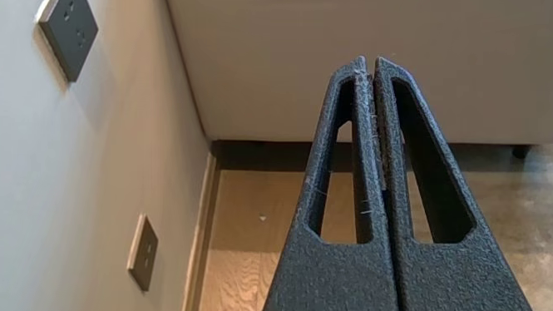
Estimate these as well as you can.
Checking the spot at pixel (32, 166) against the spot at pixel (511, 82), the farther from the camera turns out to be the spot at pixel (511, 82).
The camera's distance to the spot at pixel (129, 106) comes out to 747 mm.
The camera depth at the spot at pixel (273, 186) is 1306 mm.
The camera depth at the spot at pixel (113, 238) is 716 mm.
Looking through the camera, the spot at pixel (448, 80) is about 996 mm away.
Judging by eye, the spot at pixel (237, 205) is 1284 mm from the camera.
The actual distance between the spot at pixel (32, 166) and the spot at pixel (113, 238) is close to 227 mm.
